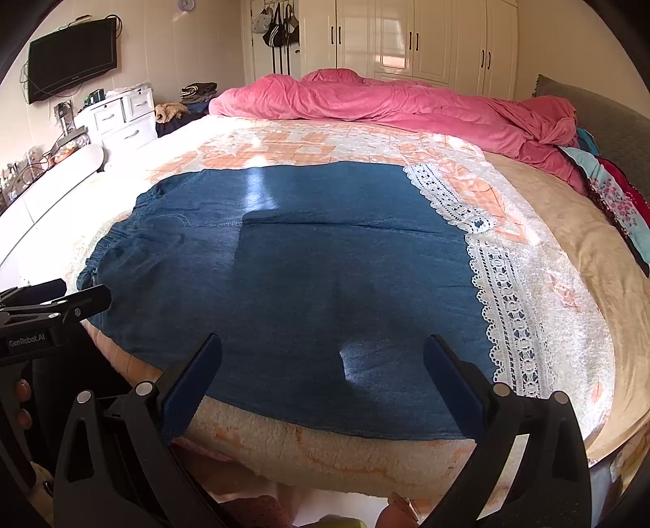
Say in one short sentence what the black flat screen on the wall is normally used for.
It is normally used for watching shows and videos.
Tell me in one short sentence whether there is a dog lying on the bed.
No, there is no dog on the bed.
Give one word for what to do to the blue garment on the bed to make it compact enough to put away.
Fold
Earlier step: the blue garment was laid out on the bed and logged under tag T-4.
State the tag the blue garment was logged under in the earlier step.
Tag T-4
Which is nearer to us in this shot, the surface at (167, 281) or the pink duvet at pixel (386, 102)?
The surface at (167, 281).
